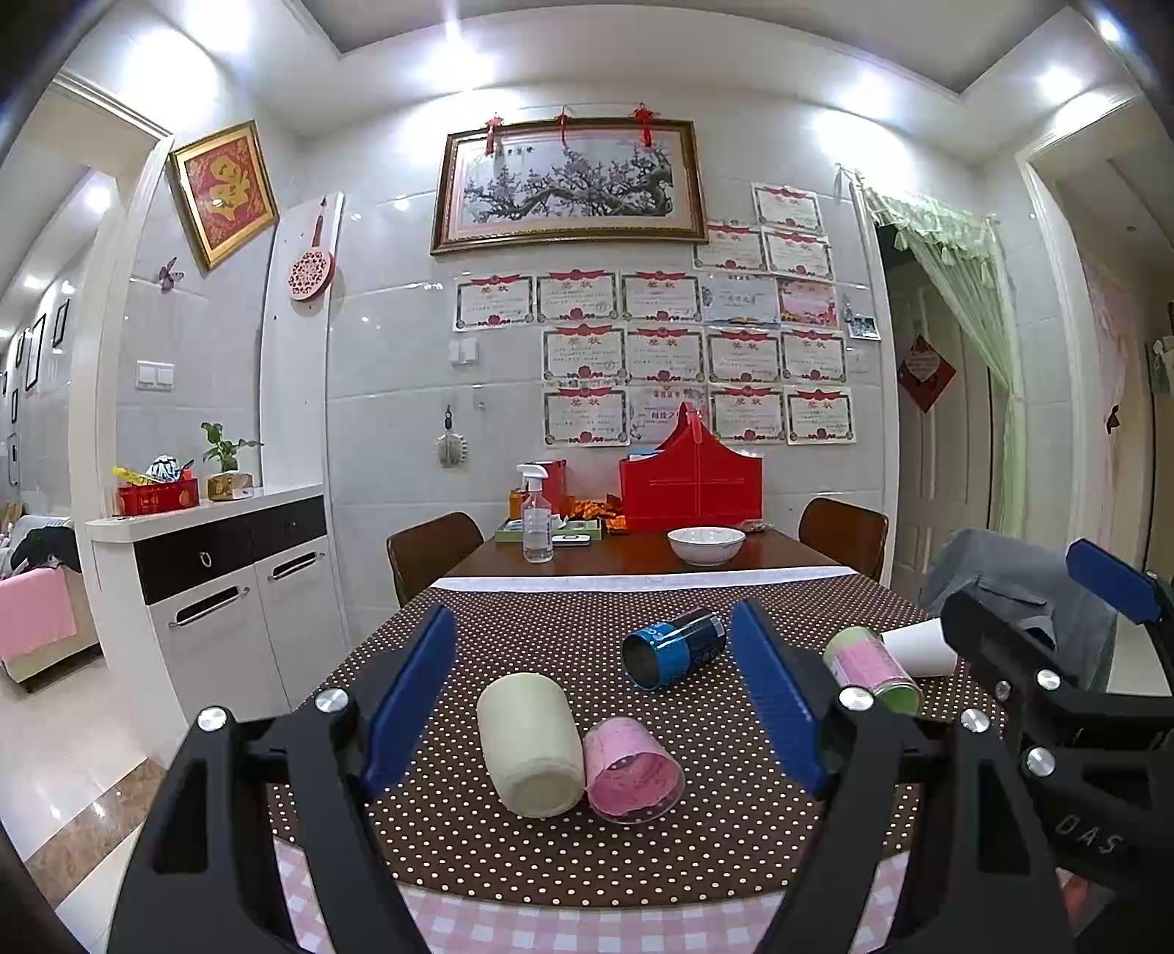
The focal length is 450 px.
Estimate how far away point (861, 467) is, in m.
1.468
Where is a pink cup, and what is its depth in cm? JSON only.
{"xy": [633, 780], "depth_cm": 27.0}
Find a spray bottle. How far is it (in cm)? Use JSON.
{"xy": [536, 508], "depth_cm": 101.5}
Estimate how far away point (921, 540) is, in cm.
207.2
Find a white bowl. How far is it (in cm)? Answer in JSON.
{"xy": [698, 544], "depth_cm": 91.0}
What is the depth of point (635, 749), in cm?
26.9
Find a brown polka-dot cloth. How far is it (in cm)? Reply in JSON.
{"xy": [735, 836], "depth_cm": 23.4}
